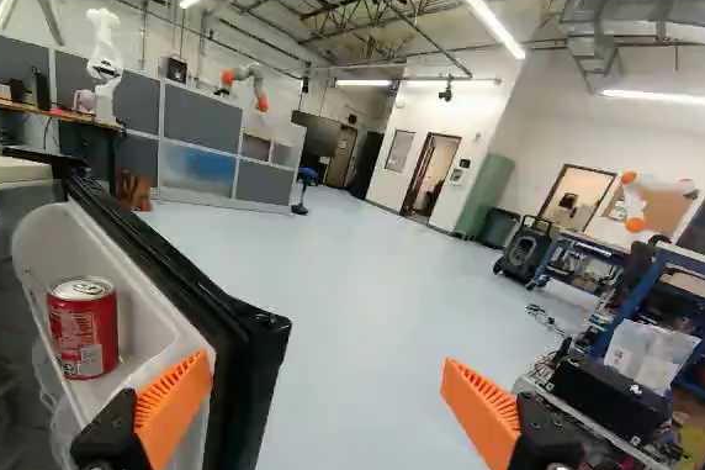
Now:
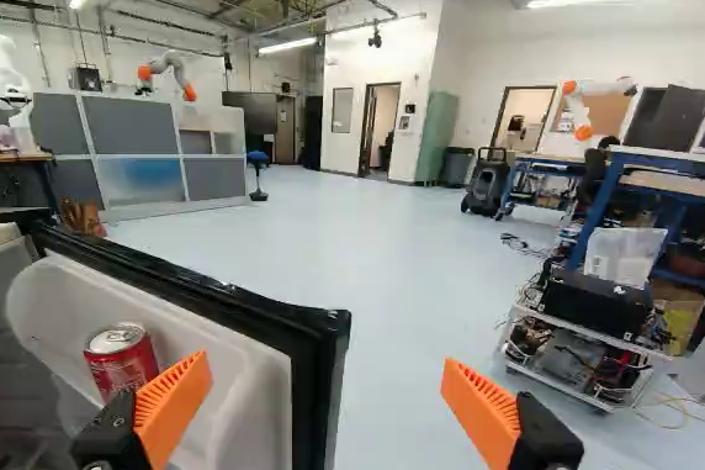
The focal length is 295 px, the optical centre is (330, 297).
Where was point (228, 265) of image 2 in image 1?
[251, 265]
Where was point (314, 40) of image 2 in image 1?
[389, 82]
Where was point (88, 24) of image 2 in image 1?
[191, 24]
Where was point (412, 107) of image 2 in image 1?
[467, 163]
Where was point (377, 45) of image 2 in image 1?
[447, 99]
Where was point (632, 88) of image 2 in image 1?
[694, 192]
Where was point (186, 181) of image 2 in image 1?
[237, 180]
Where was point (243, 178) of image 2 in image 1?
[290, 190]
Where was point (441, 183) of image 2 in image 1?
[480, 240]
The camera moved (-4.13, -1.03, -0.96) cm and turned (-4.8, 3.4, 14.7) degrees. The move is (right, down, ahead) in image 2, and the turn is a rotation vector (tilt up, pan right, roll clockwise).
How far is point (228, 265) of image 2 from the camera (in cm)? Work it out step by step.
Same point in image 1: (251, 265)
Lens distortion: small
Without the rotation = (251, 265) rotated by (4.8, -3.4, -14.7) degrees = (222, 263)
Disparity in x = 222 − 228 = -6 px, too small to triangulate
Depth ≈ 235.9 cm
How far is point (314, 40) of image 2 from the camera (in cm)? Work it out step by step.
Same point in image 1: (389, 82)
Lens distortion: small
Without the rotation = (389, 82) rotated by (4.8, -3.4, -14.7) degrees = (311, 37)
Disparity in x = 311 − 314 = -3 px, too small to triangulate
Depth ≈ 665.4 cm
